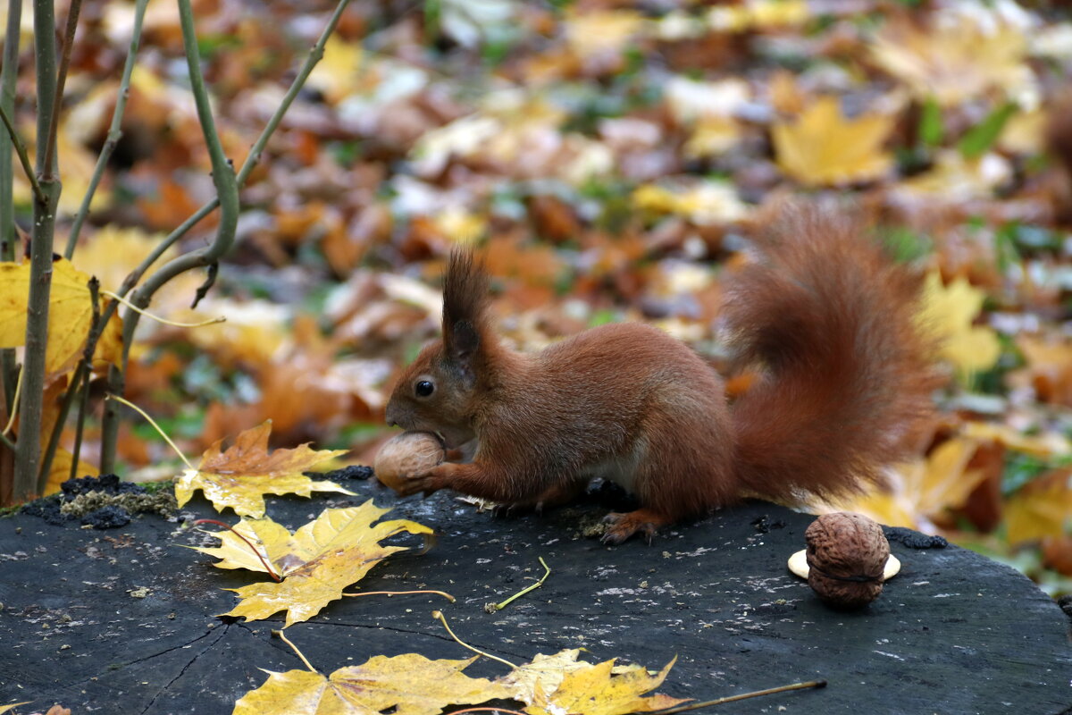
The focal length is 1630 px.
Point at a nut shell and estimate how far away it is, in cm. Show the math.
Pixel: (846, 559)
Edge pixels: (840, 511), (852, 608)
Apparent size = sqrt((852 - 840)^2 + (608 - 511)^2) = 98 px
Real size: about 3.6 cm
Depth = focal length * real size / apparent size = 1630 * 3.6 / 98 = 59.9 cm
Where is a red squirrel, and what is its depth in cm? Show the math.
Pixel: (677, 398)
Edge pixels: (390, 424), (926, 350)
Apparent size = sqrt((926 - 390)^2 + (424 - 350)^2) = 541 px
Real size: about 23.8 cm
Depth = focal length * real size / apparent size = 1630 * 23.8 / 541 = 71.7 cm
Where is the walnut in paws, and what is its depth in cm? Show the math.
Pixel: (407, 458)
Edge pixels: (376, 473), (439, 441)
Apparent size = sqrt((439 - 376)^2 + (473 - 441)^2) = 71 px
Real size: about 2.9 cm
Depth = focal length * real size / apparent size = 1630 * 2.9 / 71 = 66.6 cm
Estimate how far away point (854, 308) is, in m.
0.739
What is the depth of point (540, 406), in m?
0.707
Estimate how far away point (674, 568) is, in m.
0.648
